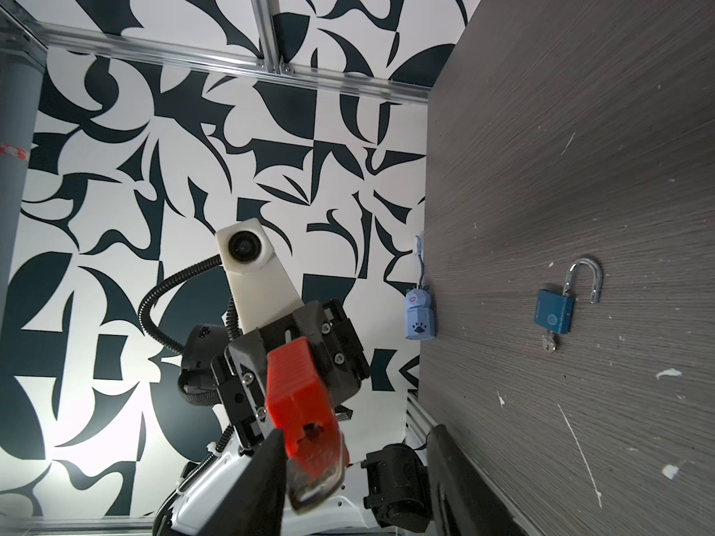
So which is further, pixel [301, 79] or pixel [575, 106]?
It's pixel [301, 79].
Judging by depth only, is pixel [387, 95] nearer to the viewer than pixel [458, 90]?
no
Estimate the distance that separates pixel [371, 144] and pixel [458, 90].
About 27.5 centimetres apart.
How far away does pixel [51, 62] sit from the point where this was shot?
It's about 72.5 centimetres away.
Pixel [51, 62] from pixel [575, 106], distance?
About 108.6 centimetres.
